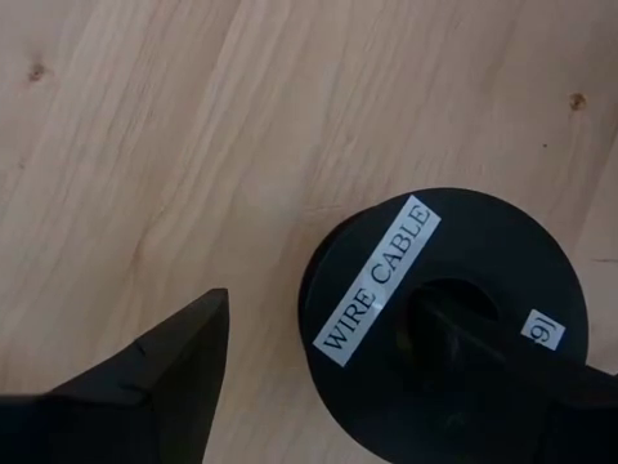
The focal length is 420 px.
Need depth of pixel (200, 178) from the camera. In centimetres, please. Leave out the unit. 13.1
what is distance of pixel (223, 93) to the camera
In centimetres, please. Leave out the unit. 13.3
Let me know whether pixel (457, 80) is farther from the camera than 10 cm. True or false? True.
what is distance of pixel (576, 174) to the camera
In centimetres, please. Leave out the unit. 14.0
How far back from the lens is pixel (218, 277)? In centimetres, please. Leave out the unit. 13.0
How far back from the lens is pixel (587, 81)? In centimetres, please. Leave out the unit. 14.2
